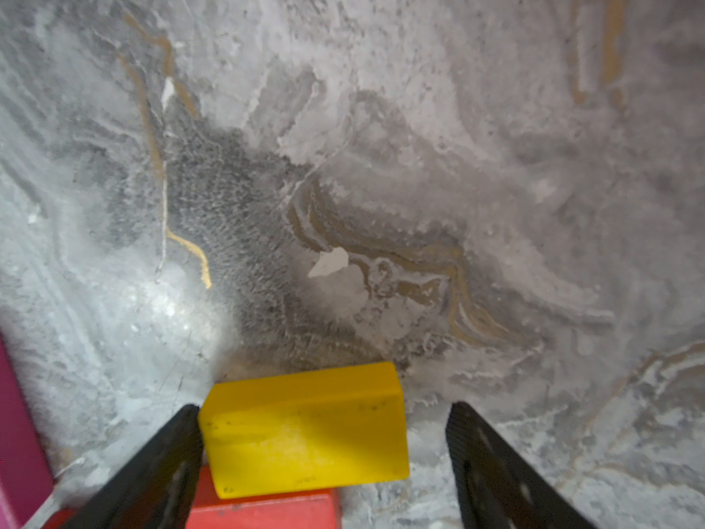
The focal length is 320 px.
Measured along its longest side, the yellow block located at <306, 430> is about 0.055 m.
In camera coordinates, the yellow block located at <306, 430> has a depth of 0.085 m.
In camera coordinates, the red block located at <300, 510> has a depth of 0.094 m.
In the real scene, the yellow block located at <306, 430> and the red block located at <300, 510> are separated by 0.029 m, point to point.
